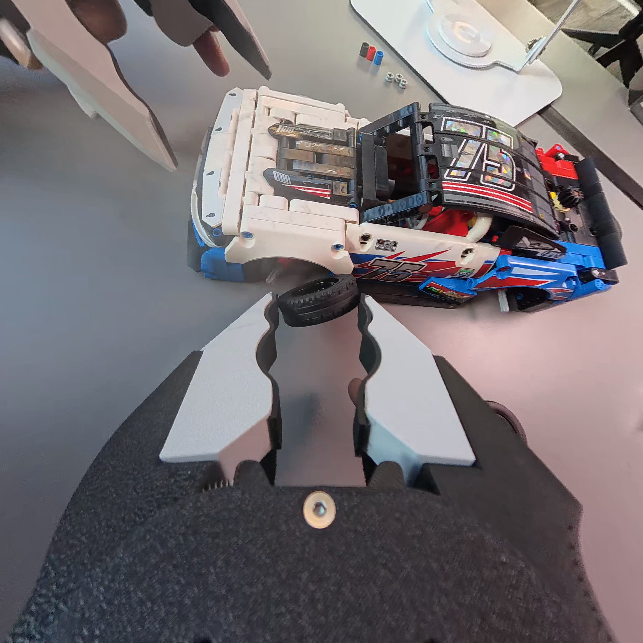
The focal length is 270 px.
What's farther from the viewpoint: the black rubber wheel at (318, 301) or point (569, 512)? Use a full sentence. Measured from the camera, the farther of the black rubber wheel at (318, 301) and point (569, 512) is point (569, 512).
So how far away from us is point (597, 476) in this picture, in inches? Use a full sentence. Point (597, 476) has a depth from the camera of 7.2 inches.
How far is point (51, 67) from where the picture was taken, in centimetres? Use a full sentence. Point (51, 67) has a depth from the camera of 12.1 centimetres.
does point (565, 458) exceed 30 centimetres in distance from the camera Nope
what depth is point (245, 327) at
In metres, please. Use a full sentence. Seen from the camera, point (245, 327) lies at a depth of 0.105 metres.
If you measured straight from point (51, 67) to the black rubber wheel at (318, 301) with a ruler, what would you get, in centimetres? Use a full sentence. The direct distance between point (51, 67) and the black rubber wheel at (318, 301) works out to 15.9 centimetres.
